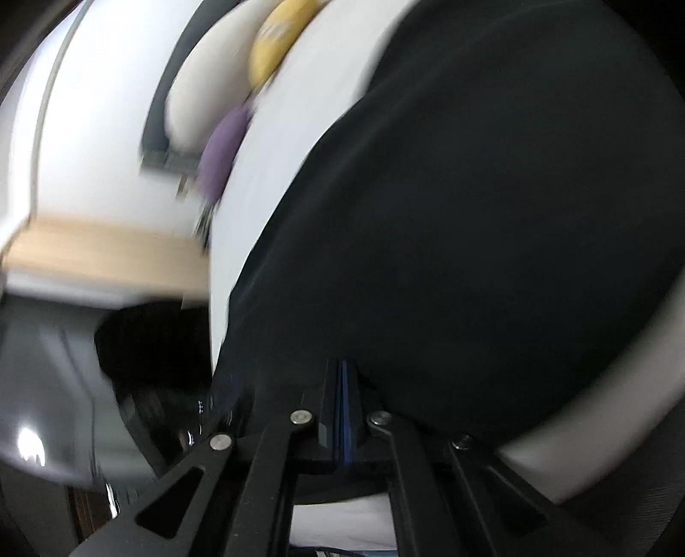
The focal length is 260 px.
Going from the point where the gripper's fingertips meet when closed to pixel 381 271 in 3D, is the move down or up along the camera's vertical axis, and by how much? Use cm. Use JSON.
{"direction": "up", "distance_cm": 4.6}

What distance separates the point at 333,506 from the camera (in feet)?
0.387

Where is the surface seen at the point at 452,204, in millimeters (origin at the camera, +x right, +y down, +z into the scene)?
(43, -35, 92)

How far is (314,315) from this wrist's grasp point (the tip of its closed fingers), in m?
0.042

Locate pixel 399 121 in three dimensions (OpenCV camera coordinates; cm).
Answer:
(2.8, -8.4, 10.7)

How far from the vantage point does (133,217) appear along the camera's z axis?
1.606 metres

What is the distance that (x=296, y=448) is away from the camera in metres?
0.069

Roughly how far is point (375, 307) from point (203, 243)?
2.072 metres

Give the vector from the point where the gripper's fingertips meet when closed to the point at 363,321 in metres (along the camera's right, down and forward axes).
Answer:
(0.009, -0.023, -0.003)

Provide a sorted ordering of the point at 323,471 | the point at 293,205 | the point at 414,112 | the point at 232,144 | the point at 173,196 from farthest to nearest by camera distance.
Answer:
the point at 173,196 > the point at 232,144 > the point at 293,205 > the point at 414,112 > the point at 323,471

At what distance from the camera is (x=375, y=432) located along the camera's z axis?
7.4 centimetres

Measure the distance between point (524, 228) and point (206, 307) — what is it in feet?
4.760

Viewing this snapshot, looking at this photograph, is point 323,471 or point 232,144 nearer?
point 323,471

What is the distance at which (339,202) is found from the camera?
0.479 ft

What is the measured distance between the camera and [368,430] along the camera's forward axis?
0.248 feet

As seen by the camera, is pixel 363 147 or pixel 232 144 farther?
pixel 232 144

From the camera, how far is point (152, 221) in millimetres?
1723

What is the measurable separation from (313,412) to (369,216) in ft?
0.312

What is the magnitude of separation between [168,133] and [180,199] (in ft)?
1.933

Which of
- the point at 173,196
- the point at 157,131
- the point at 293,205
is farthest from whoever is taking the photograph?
the point at 173,196

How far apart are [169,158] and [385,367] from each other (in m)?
2.095

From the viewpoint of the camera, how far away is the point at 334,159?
0.158m

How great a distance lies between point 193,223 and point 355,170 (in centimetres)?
226.9

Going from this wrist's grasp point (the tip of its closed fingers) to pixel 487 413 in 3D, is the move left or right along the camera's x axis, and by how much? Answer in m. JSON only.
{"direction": "right", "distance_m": 0.048}

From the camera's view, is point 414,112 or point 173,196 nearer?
point 414,112

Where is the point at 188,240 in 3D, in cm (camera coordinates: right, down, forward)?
(-123.4, -41.6, 182.1)

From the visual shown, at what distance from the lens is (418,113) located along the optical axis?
9.9 centimetres
